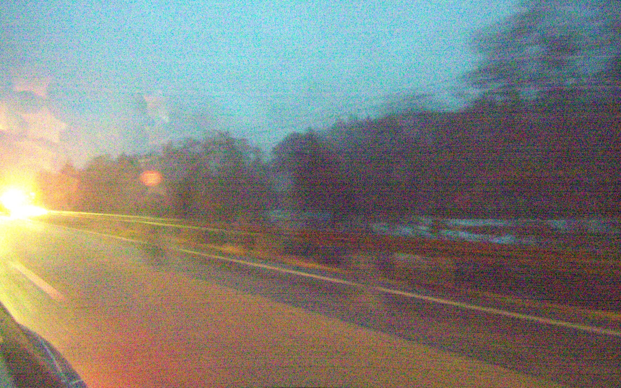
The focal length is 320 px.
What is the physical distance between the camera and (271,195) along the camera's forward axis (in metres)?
56.9

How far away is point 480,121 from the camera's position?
2076 centimetres

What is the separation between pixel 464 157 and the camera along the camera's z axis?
2480cm

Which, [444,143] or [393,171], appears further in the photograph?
[393,171]

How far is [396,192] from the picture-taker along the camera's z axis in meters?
30.1

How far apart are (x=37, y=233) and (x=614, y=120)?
2853cm

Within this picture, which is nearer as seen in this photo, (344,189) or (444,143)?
(444,143)

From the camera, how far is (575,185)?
18711mm

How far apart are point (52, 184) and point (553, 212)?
73.1 metres

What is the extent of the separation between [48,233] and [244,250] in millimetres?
24404

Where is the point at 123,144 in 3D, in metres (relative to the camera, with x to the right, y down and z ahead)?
(-7.19, -1.87, 12.71)

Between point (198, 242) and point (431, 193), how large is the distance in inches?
1268

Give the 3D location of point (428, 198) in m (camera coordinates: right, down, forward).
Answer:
(11.10, 0.44, 29.09)

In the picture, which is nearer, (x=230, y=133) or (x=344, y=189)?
(x=344, y=189)

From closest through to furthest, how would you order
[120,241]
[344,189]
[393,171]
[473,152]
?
[120,241] < [473,152] < [393,171] < [344,189]

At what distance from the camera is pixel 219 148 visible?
5356 cm

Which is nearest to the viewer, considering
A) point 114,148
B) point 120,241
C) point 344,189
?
point 120,241

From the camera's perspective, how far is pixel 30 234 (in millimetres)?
14254

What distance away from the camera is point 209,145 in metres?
50.2

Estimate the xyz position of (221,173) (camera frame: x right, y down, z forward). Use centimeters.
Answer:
(-1284, -289, 4933)

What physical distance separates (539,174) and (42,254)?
786 inches

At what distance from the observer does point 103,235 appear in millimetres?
13351

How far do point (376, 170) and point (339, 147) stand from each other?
10.3 meters
